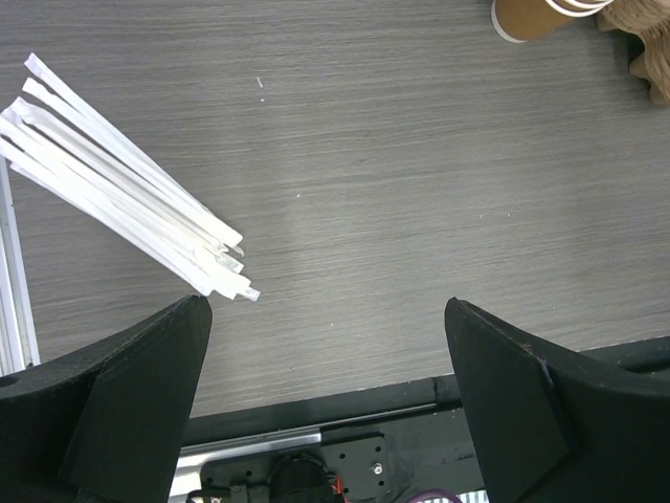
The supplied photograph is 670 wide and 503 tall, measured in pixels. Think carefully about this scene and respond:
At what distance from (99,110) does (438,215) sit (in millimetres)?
356

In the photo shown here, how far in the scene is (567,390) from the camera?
2.88 inches

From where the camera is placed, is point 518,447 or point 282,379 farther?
point 282,379

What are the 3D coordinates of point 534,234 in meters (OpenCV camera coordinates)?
(0.228, -0.022, 0.470)

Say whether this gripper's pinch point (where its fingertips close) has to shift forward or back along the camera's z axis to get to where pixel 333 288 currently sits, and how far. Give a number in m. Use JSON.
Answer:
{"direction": "forward", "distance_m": 0.288}

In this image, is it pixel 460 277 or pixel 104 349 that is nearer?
pixel 104 349

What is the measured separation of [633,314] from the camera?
49.9cm

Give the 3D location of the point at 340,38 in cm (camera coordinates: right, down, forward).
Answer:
(0.5, -22.1, 42.0)

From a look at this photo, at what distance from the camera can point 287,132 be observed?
0.42m

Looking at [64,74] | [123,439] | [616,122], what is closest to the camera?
[123,439]

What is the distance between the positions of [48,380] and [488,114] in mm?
471

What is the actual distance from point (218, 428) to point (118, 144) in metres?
0.31

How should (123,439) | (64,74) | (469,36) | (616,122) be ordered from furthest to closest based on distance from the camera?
(616,122) → (469,36) → (64,74) → (123,439)

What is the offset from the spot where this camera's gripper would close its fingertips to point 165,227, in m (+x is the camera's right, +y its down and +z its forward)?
(-0.162, -0.043, 0.248)

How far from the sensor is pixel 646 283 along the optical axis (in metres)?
0.50

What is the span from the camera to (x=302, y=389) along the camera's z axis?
1.443ft

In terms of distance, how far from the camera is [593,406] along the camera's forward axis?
6.6 cm

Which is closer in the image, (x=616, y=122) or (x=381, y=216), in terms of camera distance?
(x=381, y=216)

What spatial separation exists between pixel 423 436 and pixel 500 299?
0.589ft

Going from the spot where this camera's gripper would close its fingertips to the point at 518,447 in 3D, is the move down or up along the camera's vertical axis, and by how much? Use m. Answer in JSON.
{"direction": "down", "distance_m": 0.026}

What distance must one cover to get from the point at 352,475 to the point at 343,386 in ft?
0.33

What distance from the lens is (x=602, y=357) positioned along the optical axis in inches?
19.97

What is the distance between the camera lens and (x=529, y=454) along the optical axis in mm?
87

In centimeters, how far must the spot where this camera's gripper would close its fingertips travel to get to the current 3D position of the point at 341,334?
30.1

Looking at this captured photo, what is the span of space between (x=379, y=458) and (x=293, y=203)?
0.30 m

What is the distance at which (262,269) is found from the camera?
0.42m

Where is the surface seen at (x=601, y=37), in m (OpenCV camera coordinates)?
(0.304, -0.248, 0.466)
